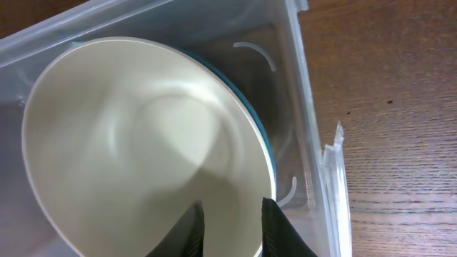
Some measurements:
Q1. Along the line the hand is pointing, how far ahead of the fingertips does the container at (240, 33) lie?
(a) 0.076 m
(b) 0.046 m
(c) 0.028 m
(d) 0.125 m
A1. d

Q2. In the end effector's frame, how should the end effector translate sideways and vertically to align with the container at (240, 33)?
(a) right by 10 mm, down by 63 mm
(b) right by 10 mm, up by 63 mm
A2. b

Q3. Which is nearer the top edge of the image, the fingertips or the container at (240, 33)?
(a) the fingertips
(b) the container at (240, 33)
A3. b

